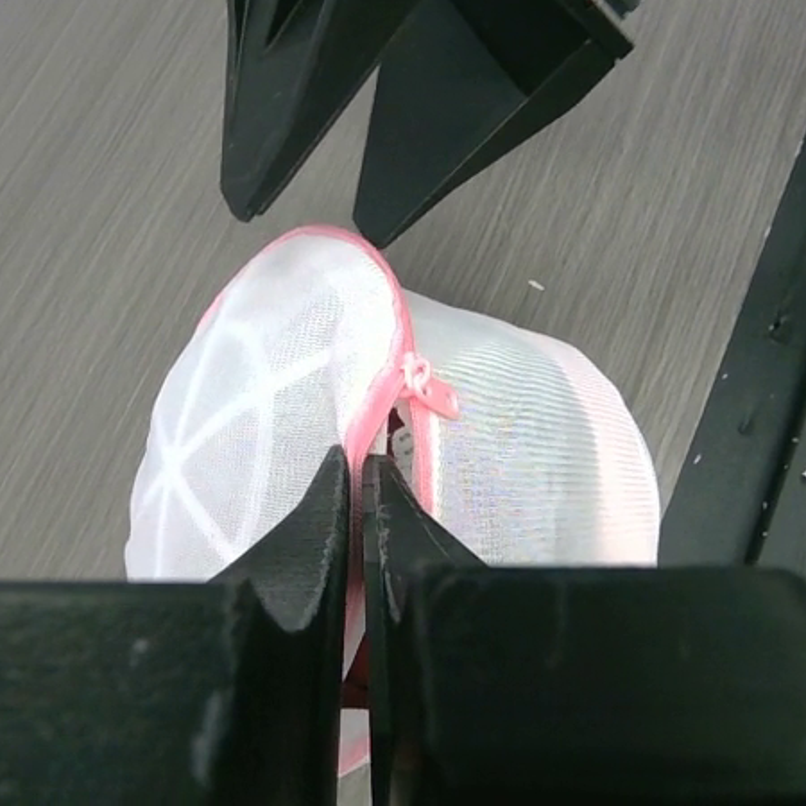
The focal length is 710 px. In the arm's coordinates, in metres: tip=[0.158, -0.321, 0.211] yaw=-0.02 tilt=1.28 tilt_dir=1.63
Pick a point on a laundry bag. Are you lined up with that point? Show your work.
Laundry bag: at (513, 439)
Spot straight below the gripper: (473, 577)
Offset right in the image ≈ 0.030 m
Offset up in the image ≈ 0.019 m
Image right, in the arm's axes = (cos(yaw), sin(yaw)) = (cos(-0.02), sin(-0.02)) = (1.000, -0.020)
Image up, in the arm's axes = (-sin(yaw), cos(yaw)) = (0.020, 1.000)
Move = offset right * image right + offset up * image up = 0.030 * (1.000, -0.020) + 0.019 * (0.020, 1.000) = (0.030, 0.018) m
New position = tip + move = (0.158, -0.321) + (0.030, 0.018) = (0.188, -0.303) m
Length of the move = sqrt(0.030^2 + 0.018^2) = 0.035 m
Lined up (within 0.02 m)? 0.035 >= 0.02, so no
